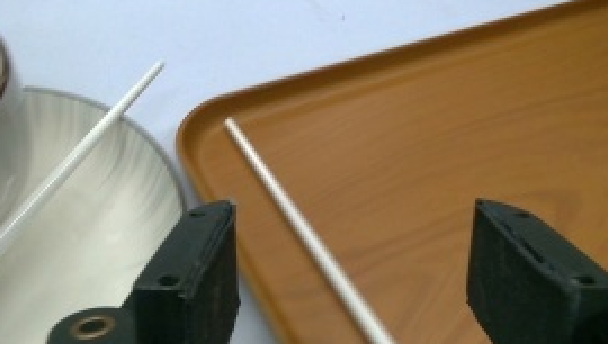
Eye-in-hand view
<question>I want to know how far pixel column 440, row 295 is from the camera.</question>
<answer>Approx. 18.4 cm.</answer>
<question>I want to know how far the white chopstick seen at column 347, row 295 is from the camera.</question>
<answer>Approx. 17.9 cm.</answer>
<question>I want to know how far pixel column 415, row 39 is from the camera.</question>
<answer>Approx. 32.1 cm.</answer>
<question>I want to know how far pixel column 424, row 230 is from the camera.</question>
<answer>Approx. 20.6 cm.</answer>
<question>I want to know how far the plate seen at column 120, row 239 is from the camera.</question>
<answer>Approx. 18.8 cm.</answer>
